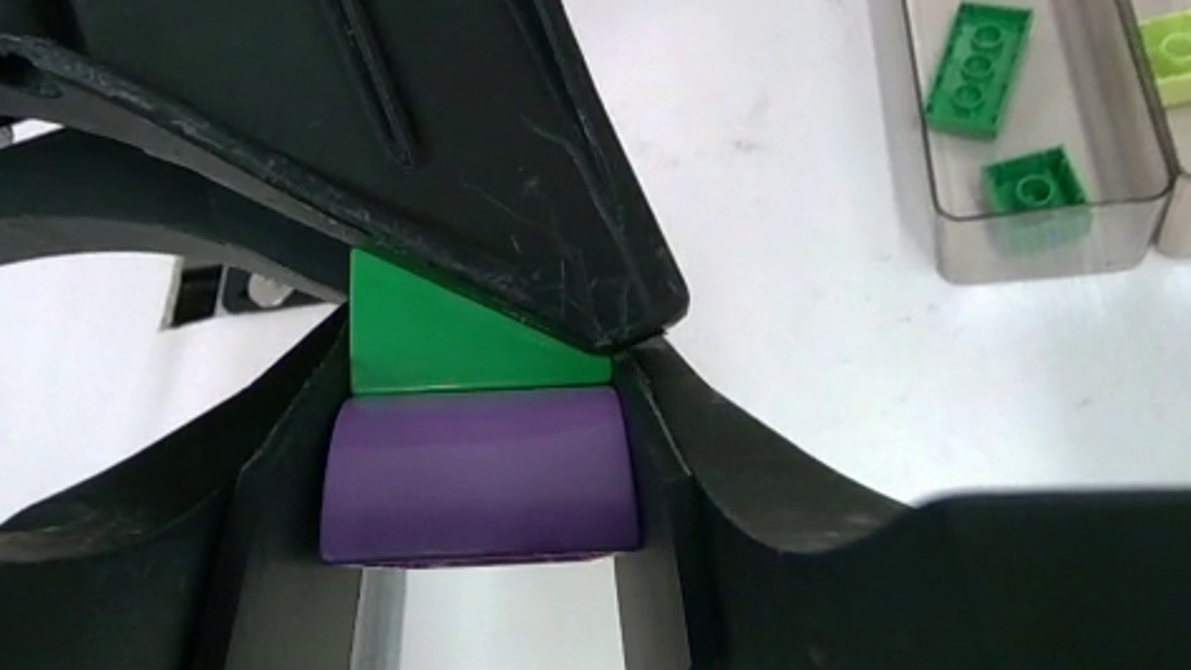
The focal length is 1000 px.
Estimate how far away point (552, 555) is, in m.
0.104
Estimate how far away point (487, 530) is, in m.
0.103
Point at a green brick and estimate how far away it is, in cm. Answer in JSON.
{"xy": [980, 61], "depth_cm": 43.8}
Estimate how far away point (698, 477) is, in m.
0.081
